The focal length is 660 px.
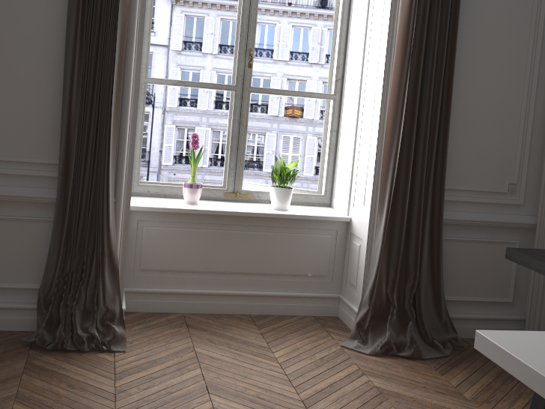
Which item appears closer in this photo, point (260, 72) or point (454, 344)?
point (454, 344)

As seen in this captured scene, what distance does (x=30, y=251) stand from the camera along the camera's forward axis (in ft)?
12.2

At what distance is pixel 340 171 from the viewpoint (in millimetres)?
4677

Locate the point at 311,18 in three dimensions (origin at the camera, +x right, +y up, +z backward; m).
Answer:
(0.44, 2.11, -7.37)

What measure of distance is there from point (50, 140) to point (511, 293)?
10.1 ft

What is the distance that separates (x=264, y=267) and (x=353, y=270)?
0.58 metres

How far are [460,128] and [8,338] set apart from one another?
2967mm

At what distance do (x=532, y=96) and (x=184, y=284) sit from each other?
2.56 meters

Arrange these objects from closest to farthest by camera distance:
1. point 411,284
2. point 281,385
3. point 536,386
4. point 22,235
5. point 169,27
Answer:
point 536,386
point 281,385
point 22,235
point 411,284
point 169,27

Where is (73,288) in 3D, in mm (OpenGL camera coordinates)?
(-1105, -462, -3687)

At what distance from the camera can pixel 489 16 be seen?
13.7ft

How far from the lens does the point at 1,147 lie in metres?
3.60

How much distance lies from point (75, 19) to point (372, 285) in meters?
2.32

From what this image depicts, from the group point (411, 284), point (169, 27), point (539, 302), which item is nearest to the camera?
point (411, 284)

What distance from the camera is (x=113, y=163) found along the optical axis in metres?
3.63

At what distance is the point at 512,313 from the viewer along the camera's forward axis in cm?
457

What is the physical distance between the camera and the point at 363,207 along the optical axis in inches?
169

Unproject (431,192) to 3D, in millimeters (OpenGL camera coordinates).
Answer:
(982, 81, -4166)

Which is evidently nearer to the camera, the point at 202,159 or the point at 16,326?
the point at 16,326

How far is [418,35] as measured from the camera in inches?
155

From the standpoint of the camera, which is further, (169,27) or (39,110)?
(169,27)

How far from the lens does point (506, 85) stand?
14.0 ft

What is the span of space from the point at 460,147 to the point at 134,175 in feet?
7.05
